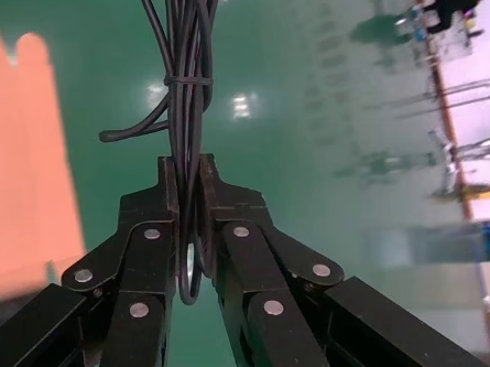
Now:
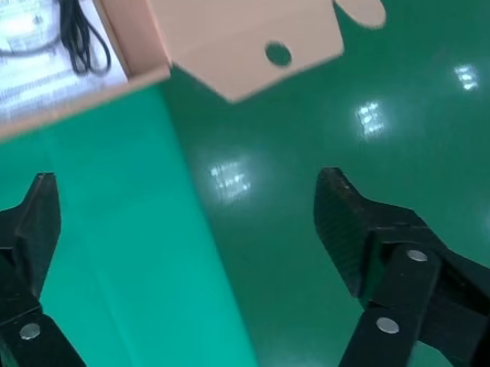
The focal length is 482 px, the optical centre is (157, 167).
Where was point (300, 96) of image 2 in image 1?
hidden
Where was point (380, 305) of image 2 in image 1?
on the gripper
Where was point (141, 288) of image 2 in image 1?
out of view
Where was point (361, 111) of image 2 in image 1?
hidden
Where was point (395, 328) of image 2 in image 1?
on the gripper
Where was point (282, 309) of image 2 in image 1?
out of view
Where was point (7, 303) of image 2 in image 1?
on the gripper
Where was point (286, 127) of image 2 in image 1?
out of view
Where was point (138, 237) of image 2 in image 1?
out of view
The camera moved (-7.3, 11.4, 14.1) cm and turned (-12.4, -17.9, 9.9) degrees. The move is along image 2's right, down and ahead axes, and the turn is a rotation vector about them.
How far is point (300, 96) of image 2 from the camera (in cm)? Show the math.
In image 1: hidden, so can't triangulate
Estimated depth ≈ 46.8 cm
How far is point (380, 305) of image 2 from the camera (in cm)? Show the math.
In image 1: it moves with the camera, so can't triangulate
Estimated depth ≈ 9.0 cm
